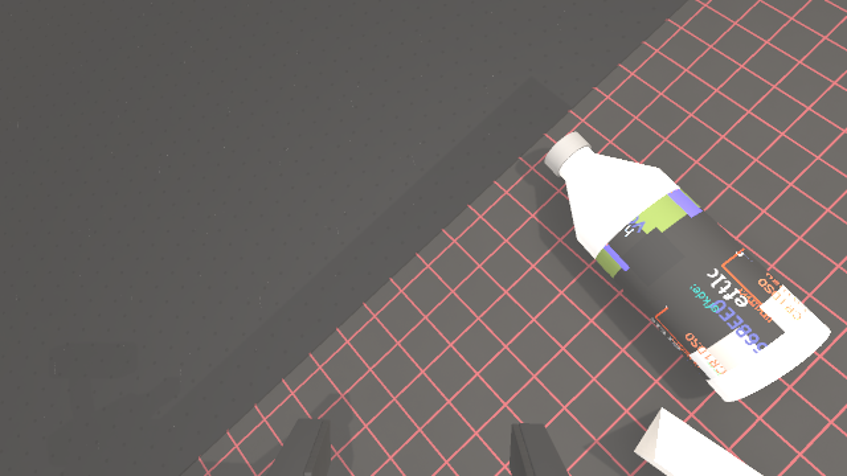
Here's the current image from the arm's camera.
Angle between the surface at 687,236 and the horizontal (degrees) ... 8 degrees
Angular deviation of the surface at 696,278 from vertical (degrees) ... 75 degrees
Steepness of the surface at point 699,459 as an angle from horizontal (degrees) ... 62 degrees
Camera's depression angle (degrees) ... 69 degrees
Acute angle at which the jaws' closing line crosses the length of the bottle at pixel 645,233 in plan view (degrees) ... 53 degrees
